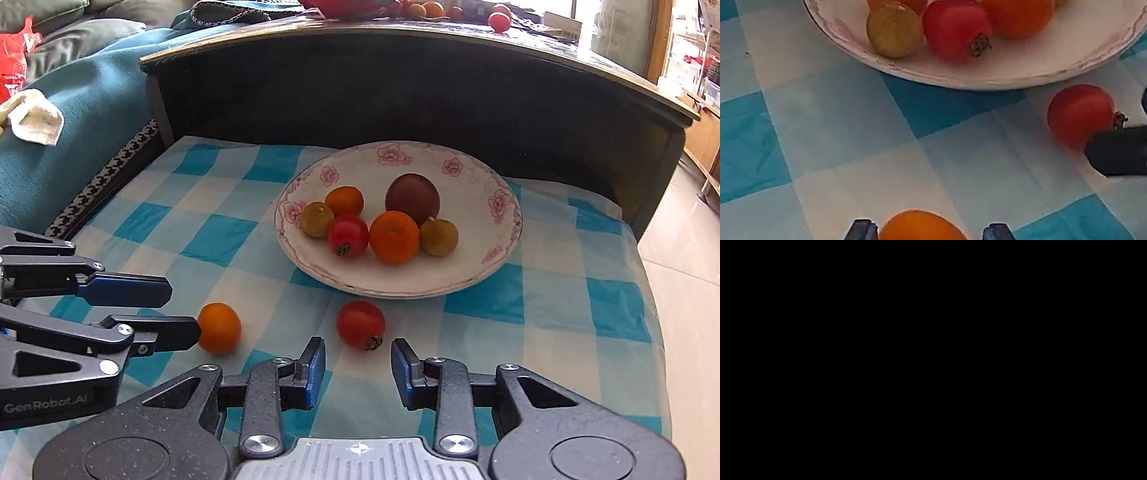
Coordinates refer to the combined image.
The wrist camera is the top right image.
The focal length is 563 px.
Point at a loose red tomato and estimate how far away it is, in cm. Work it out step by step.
Location: (1081, 114)
Edges: (1052, 135), (1109, 93)
Span in pixels = sqrt((1109 - 1052)^2 + (135 - 93)^2) = 71 px
Real span ≈ 2.9 cm
Depth = focal length * real span / span in pixels = 563 * 2.9 / 71 = 23.0 cm
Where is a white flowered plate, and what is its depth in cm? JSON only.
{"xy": [1083, 64], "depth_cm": 22.1}
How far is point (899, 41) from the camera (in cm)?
24.0
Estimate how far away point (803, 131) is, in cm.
23.7
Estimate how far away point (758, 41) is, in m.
0.27
